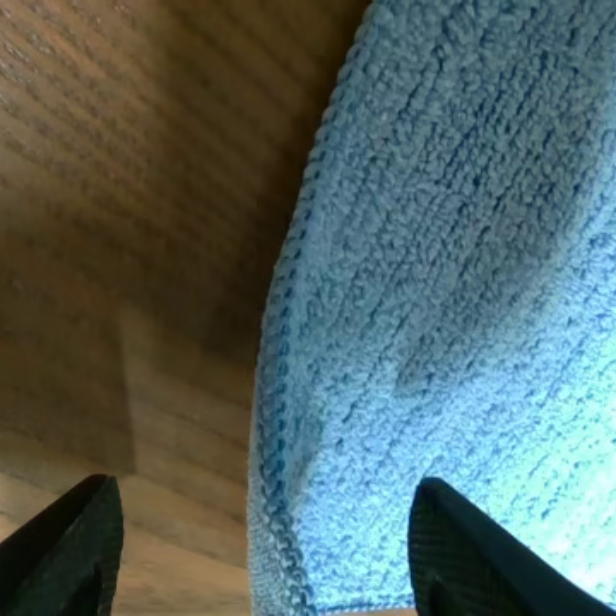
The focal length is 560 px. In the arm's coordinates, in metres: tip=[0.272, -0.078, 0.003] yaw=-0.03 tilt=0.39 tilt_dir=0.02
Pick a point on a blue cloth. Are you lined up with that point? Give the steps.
Blue cloth: pixel (533, 348)
Spot straight below the gripper: (241, 480)
Gap right in the picture ≈ 0.067 m
Gap up in the picture ≈ 0.014 m
Picture right, in the arm's axes = (cos(yaw), sin(yaw)) = (cos(-0.03), sin(-0.03)) = (1.000, -0.030)
Picture up, in the arm's axes = (-sin(yaw), cos(yaw)) = (0.030, 1.000)
Move = gap right × picture right + gap up × picture up = 0.067 × (1.000, -0.030) + 0.014 × (0.030, 1.000) = (0.067, 0.012) m
Target = tip + move = (0.272, -0.078) + (0.067, 0.012) = (0.339, -0.066) m
Distance to move = √(0.067² + 0.012²) = 0.068 m
Lined up (within 0.02 m)? 0.068 ≥ 0.02, so no
